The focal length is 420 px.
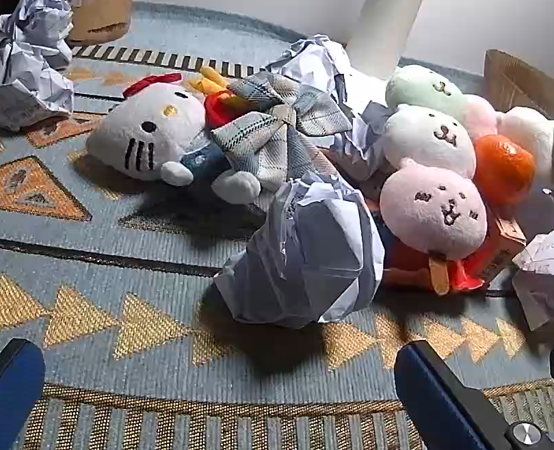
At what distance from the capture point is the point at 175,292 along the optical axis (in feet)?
0.533

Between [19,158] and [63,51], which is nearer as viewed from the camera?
[19,158]

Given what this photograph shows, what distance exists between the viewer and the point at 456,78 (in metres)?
0.450

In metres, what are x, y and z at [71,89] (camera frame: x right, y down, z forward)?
(-0.120, -0.082, 0.219)

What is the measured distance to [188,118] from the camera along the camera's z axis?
7.41 inches

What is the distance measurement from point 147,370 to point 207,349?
0.95 inches

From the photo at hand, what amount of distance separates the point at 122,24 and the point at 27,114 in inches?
6.54

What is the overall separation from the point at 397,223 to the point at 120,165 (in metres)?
0.129

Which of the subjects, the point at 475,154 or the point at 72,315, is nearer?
the point at 72,315

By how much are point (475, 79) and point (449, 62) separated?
1.85 inches

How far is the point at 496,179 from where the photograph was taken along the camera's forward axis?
0.640 feet

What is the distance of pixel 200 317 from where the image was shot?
158mm

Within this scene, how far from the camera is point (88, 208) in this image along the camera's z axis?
0.178 m

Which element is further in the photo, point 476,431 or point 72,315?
point 72,315

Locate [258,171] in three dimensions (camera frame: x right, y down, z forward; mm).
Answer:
(-7, -23, 176)

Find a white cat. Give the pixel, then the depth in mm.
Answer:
[146, 137], 180 mm

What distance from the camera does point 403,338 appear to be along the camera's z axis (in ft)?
0.593

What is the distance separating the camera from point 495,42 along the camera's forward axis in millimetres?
423
